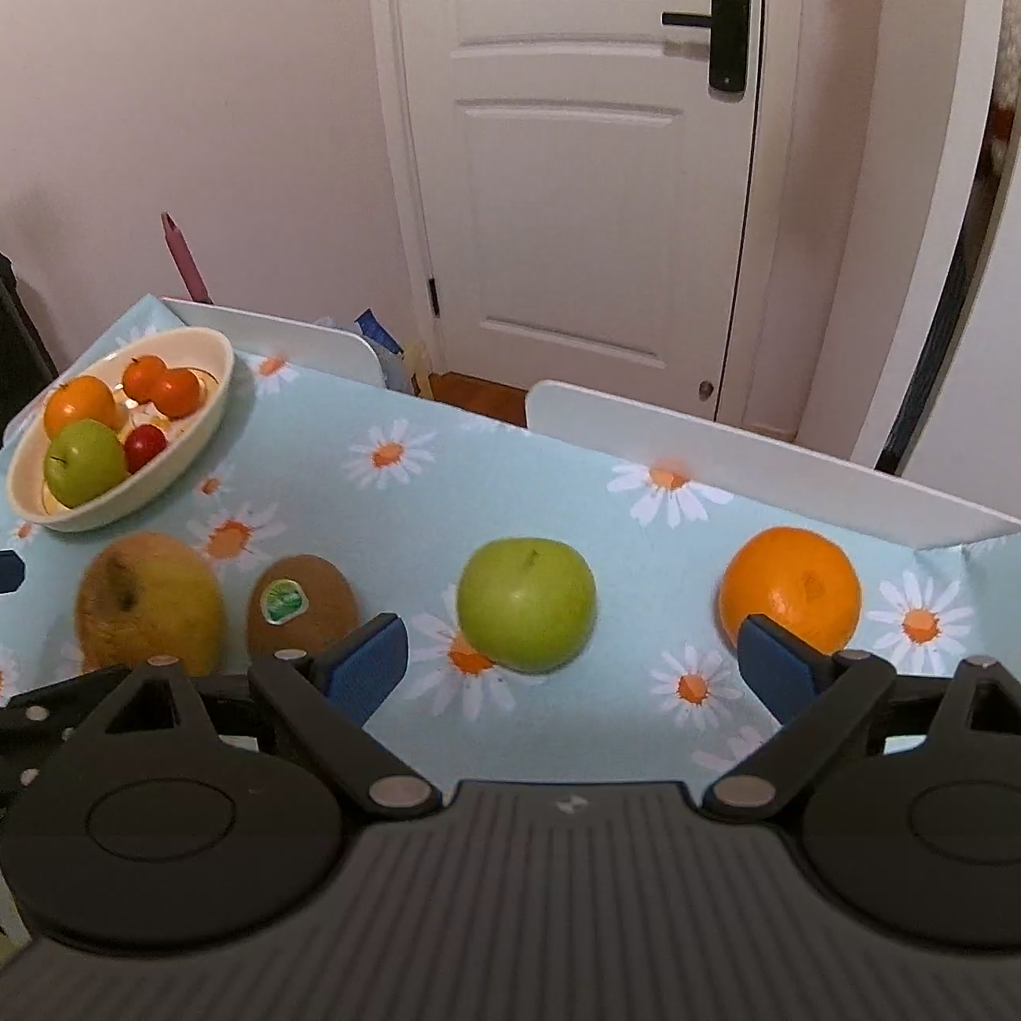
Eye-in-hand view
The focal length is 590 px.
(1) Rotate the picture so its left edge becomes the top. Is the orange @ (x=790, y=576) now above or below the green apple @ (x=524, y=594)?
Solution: Below.
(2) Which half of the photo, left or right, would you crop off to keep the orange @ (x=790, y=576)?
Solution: Left.
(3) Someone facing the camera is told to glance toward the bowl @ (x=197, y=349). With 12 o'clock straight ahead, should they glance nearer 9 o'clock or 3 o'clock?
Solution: 3 o'clock.
